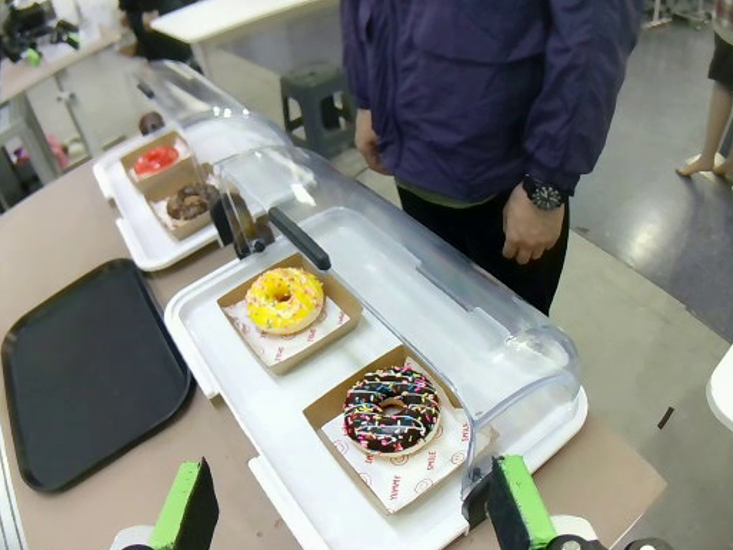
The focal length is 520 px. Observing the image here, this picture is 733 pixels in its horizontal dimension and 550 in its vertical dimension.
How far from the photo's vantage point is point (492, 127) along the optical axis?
669 mm

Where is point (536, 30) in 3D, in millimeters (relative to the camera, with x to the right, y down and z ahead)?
(206, -305, 568)

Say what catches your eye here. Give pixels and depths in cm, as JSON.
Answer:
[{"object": "yellow donut", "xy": [286, 296], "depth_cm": 63.1}, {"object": "sprinkled donut", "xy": [393, 412], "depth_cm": 47.7}]

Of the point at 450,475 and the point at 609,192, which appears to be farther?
the point at 609,192

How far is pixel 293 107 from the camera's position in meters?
2.746

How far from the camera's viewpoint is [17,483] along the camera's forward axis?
1.649ft

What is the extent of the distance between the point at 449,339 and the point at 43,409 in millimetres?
536

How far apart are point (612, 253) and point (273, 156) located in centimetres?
158.3

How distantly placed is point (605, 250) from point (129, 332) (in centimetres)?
169.1

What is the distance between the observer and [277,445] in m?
0.505

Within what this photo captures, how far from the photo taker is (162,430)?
0.540 metres

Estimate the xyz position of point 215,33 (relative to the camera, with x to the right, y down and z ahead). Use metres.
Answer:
(-0.454, -0.724, 1.393)

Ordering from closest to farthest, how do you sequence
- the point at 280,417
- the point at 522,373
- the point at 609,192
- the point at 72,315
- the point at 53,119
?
the point at 522,373
the point at 280,417
the point at 72,315
the point at 609,192
the point at 53,119

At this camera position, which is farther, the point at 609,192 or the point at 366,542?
the point at 609,192

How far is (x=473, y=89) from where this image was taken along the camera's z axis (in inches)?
24.95

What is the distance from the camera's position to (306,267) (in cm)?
66.4

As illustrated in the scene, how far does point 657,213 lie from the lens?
1954mm

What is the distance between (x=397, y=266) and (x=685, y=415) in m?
1.171
